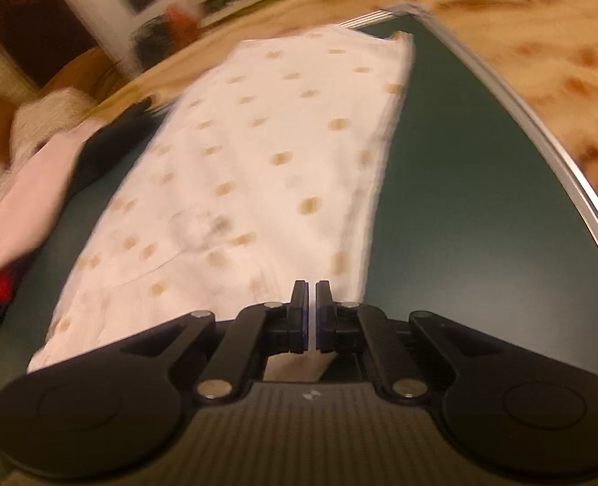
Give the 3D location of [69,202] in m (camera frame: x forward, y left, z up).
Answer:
(0.425, 0.360, 0.057)

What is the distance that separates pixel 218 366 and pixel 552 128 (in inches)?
11.28

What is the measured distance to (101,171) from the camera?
40.5cm

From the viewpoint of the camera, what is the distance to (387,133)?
255 millimetres

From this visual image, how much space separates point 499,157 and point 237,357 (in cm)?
22.6

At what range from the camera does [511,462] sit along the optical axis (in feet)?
0.118

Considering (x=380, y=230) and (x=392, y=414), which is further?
(x=380, y=230)

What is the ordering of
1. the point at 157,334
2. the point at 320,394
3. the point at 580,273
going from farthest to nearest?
1. the point at 580,273
2. the point at 157,334
3. the point at 320,394

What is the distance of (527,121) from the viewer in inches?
8.20

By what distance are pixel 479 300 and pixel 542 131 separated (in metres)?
0.152

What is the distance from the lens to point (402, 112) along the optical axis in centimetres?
26.4

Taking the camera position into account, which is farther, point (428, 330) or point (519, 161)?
point (519, 161)

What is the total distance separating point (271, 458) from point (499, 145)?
0.251m

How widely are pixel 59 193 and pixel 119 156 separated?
0.407 ft

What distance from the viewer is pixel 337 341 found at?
0.100 metres

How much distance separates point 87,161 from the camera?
1.277 ft

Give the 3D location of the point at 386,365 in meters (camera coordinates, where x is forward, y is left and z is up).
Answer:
(0.067, -0.019, -0.027)

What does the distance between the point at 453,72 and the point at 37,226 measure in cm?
58.7

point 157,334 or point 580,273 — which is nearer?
point 157,334

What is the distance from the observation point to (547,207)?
0.172m

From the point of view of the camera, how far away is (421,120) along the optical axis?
0.824 feet

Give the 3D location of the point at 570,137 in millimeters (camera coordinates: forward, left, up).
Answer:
(189, -217, 81)

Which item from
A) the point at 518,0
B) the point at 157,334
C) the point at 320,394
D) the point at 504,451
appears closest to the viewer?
the point at 504,451
